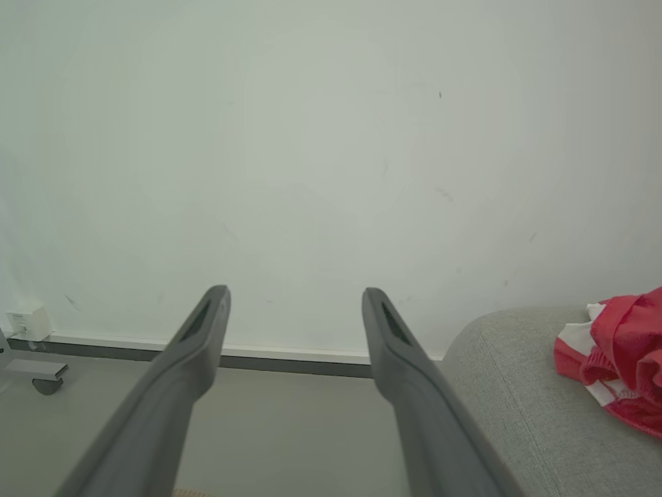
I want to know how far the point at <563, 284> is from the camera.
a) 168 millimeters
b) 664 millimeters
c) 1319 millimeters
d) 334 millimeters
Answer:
b
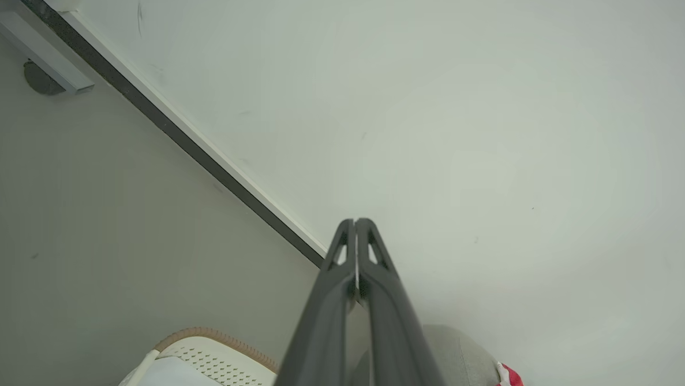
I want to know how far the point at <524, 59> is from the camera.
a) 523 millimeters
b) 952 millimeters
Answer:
a
